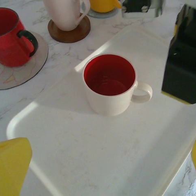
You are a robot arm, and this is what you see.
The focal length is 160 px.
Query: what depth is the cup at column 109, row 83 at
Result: 12.6 inches
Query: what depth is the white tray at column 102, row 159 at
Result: 10.4 inches
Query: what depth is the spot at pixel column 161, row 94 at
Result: 12.3 inches
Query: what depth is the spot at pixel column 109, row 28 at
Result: 16.3 inches
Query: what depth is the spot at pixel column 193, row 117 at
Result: 11.2 inches
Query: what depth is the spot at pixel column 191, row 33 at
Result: 4.6 inches
